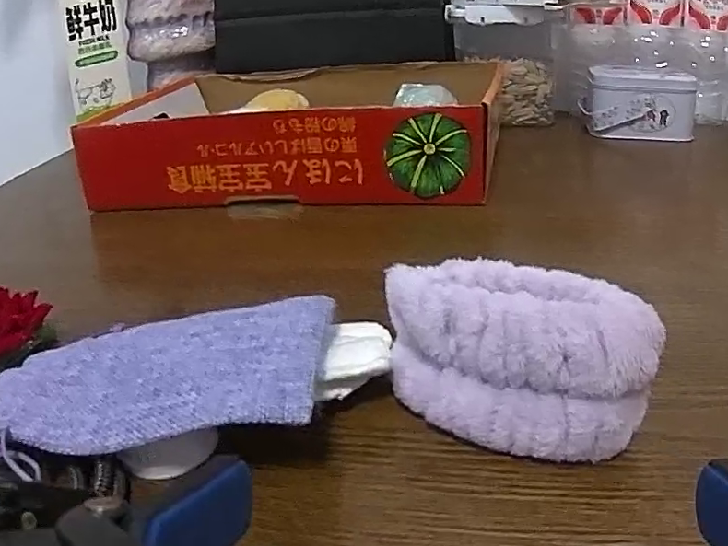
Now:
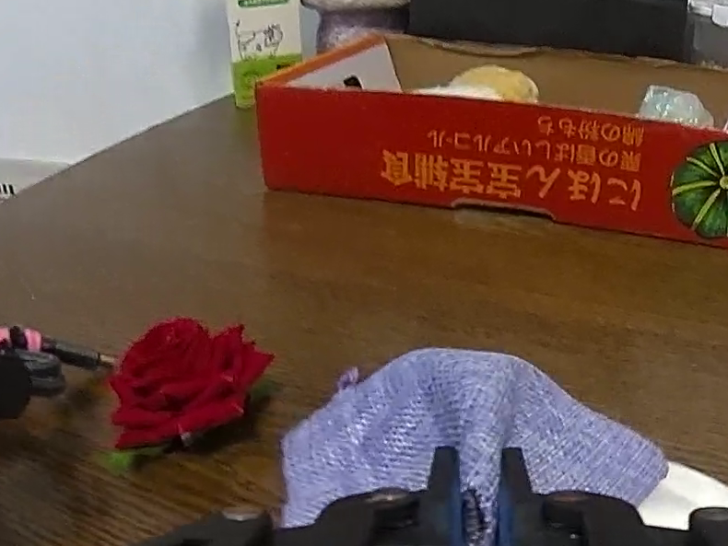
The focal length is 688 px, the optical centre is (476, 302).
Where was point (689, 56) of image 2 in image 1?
[453, 55]
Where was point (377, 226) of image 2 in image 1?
[164, 226]
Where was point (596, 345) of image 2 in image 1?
[297, 282]
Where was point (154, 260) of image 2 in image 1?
out of view
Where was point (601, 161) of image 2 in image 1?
[326, 148]
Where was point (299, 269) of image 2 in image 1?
[98, 262]
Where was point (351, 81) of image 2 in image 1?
[162, 118]
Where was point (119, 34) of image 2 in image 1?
out of view
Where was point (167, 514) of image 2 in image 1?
out of view
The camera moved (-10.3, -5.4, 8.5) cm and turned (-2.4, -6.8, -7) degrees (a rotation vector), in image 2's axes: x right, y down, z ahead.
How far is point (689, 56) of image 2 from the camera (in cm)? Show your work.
Match in image 1: (453, 55)
Lens distortion: too large to triangulate
Estimated depth ≈ 56.5 cm
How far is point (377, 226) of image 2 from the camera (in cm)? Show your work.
Match in image 1: (164, 226)
Lens distortion: too large to triangulate
Estimated depth ≈ 39.0 cm
